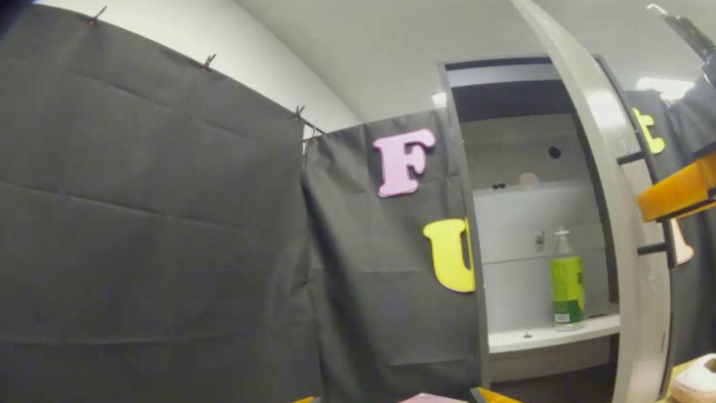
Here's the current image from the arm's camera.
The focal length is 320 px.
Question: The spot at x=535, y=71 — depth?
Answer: 582 mm

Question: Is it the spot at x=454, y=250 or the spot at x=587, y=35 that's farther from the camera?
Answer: the spot at x=587, y=35

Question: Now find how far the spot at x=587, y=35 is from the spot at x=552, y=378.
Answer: 2513 mm

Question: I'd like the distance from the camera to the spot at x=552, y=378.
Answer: 551 mm

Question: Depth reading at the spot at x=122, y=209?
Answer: 658 mm

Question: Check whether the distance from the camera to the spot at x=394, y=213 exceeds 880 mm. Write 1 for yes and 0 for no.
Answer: 1

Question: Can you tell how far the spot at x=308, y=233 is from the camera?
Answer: 1360 mm

